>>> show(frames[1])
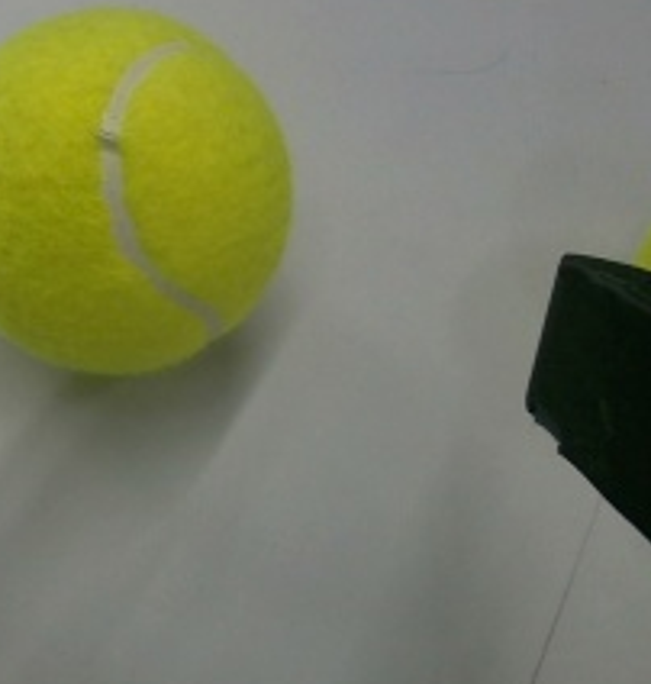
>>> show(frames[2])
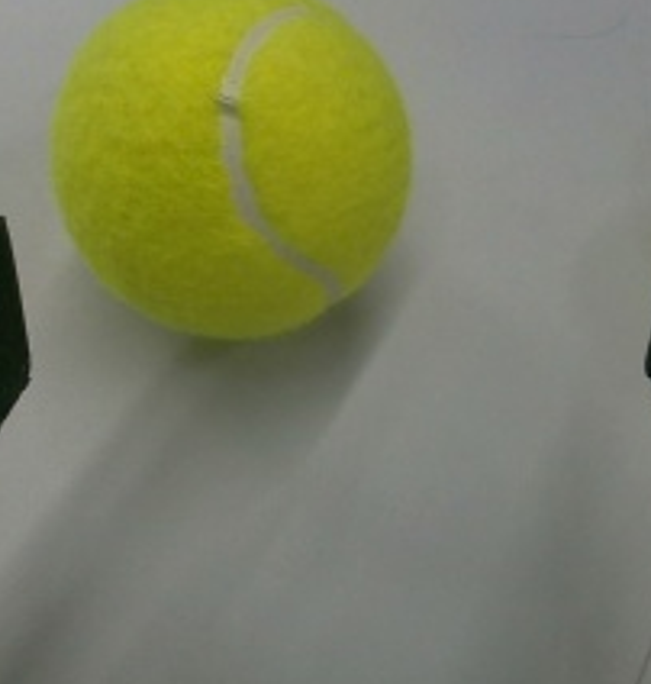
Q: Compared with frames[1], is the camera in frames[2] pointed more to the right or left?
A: Left
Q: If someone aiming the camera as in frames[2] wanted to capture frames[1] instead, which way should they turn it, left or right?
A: Right
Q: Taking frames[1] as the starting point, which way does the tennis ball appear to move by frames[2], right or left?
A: Right
